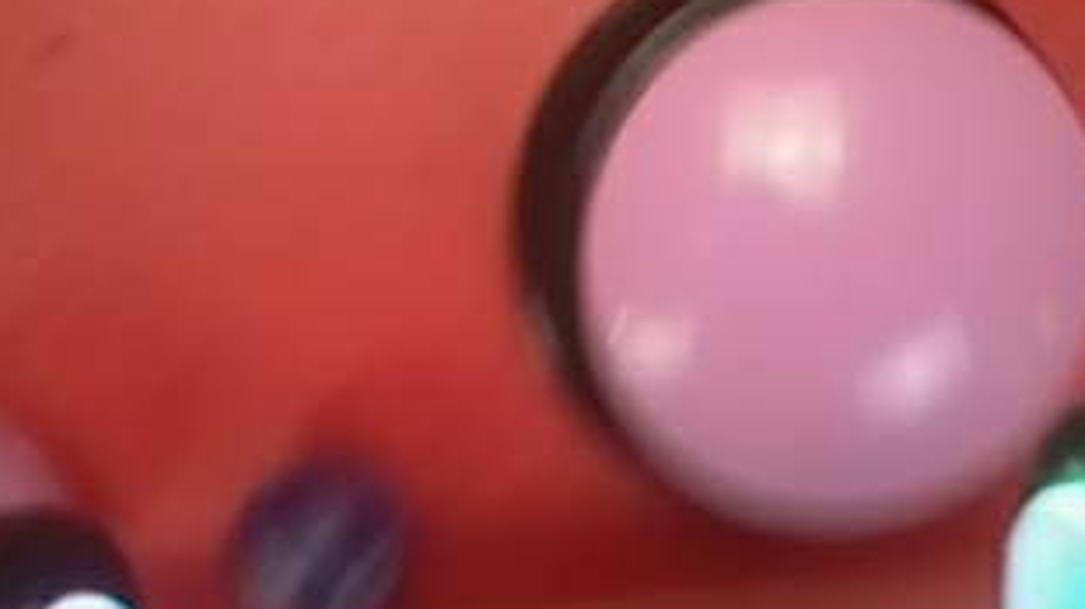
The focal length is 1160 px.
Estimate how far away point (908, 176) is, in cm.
14.5
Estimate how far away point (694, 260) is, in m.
0.14
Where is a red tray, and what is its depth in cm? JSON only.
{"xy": [113, 131], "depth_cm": 17.2}
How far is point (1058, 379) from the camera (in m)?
0.15
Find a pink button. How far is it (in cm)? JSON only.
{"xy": [845, 208], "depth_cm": 14.4}
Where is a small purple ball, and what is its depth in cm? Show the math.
Location: (323, 523)
Edges: (236, 547), (404, 547)
Apparent size = 404 - 236 = 168 px
Actual size ≈ 2.4 cm
Distance from the camera = focal length × actual size / apparent size = 1160 × 2.4 / 168 = 16.6 cm
